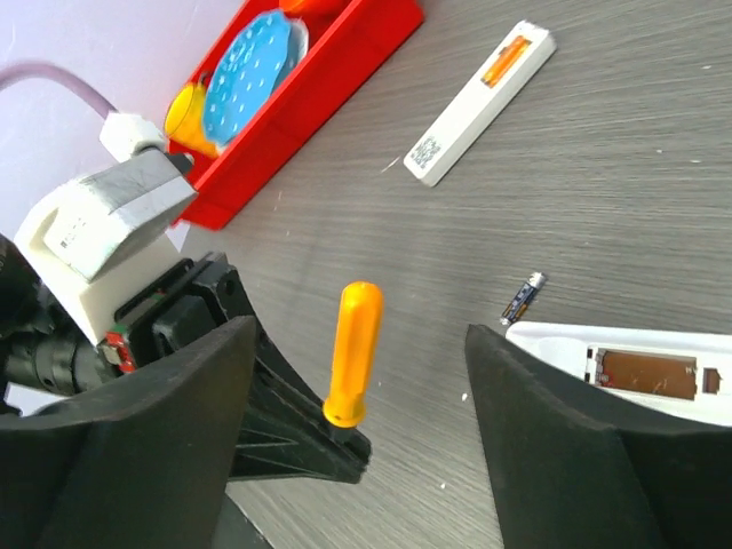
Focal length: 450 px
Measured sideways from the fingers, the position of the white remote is 0.148 metres right.
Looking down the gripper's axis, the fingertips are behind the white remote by 0.032 metres.
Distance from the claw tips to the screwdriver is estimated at 0.031 metres.
